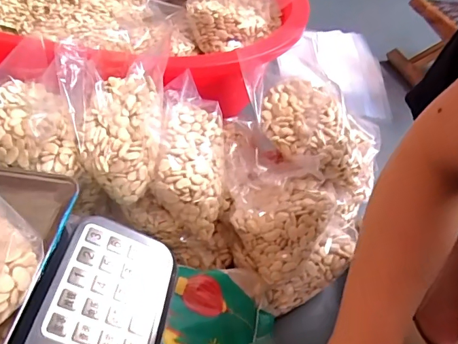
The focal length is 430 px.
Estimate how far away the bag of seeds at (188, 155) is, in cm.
64.1
